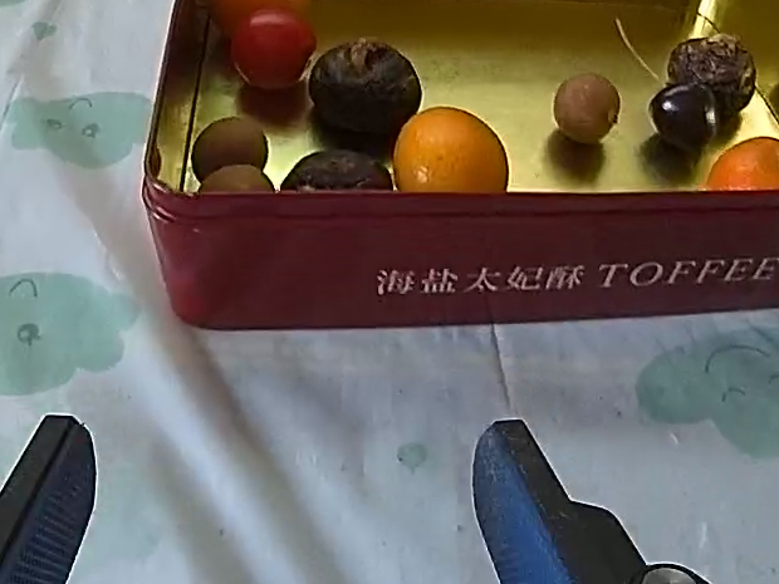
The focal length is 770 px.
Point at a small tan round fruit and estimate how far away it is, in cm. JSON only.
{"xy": [587, 102], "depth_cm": 25.1}
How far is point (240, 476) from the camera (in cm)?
18.5
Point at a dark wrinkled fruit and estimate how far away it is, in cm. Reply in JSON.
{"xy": [363, 84], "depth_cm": 25.6}
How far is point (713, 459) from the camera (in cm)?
17.9
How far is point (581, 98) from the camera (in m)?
0.25
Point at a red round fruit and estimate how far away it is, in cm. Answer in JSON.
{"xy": [273, 45], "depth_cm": 27.4}
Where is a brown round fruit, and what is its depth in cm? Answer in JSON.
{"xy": [230, 142], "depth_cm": 23.8}
